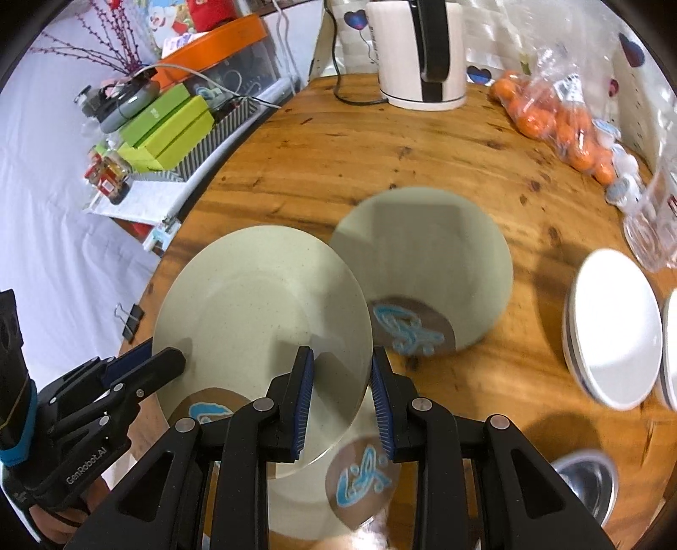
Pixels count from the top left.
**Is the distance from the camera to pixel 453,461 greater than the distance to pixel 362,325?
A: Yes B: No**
B

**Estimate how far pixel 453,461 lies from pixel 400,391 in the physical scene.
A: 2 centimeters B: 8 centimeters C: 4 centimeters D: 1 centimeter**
C

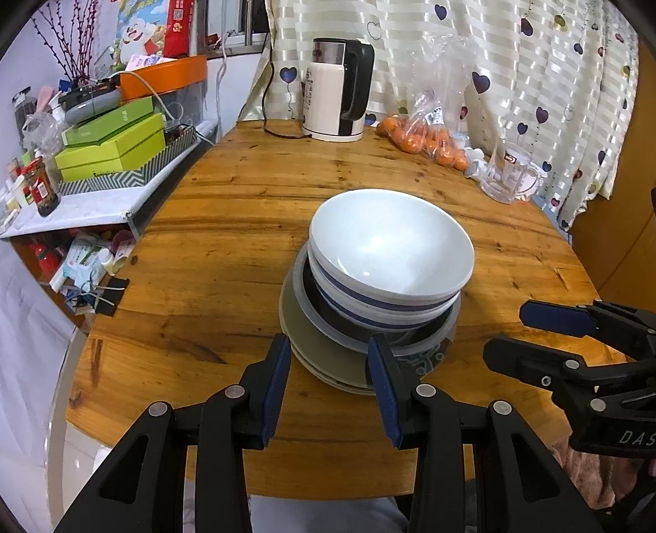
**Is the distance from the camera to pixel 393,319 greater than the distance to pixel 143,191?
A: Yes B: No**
B

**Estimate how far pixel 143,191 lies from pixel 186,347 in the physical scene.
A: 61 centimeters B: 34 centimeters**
B

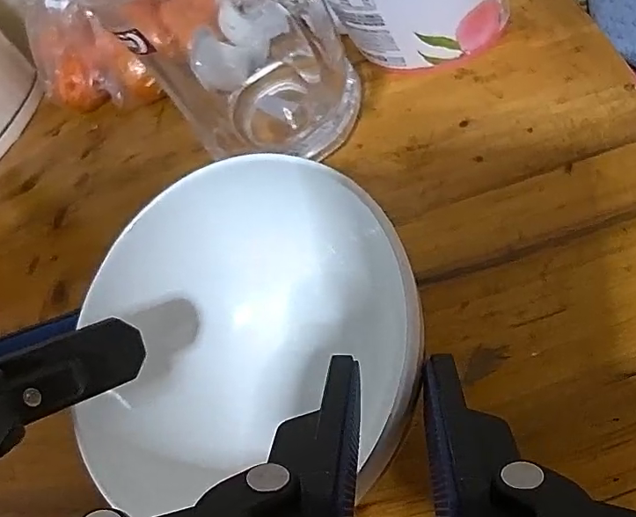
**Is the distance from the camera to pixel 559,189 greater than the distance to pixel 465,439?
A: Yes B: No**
A

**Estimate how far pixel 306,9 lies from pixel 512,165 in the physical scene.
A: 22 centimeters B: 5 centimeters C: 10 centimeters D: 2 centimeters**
C

